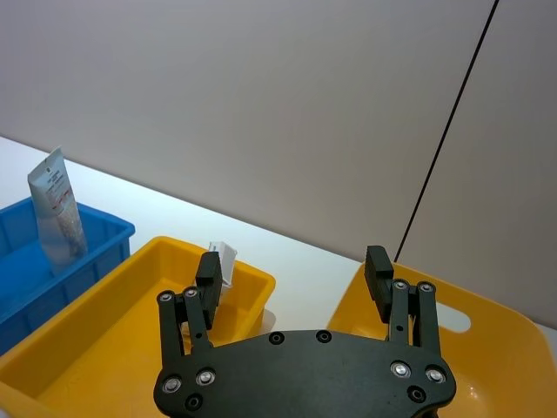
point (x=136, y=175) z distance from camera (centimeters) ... 71.8
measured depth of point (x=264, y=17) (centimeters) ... 48.3
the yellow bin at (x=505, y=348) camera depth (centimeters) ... 39.4
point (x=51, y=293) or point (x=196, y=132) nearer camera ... point (x=51, y=293)
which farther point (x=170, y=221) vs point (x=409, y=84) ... point (x=170, y=221)
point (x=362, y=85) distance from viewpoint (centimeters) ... 48.0
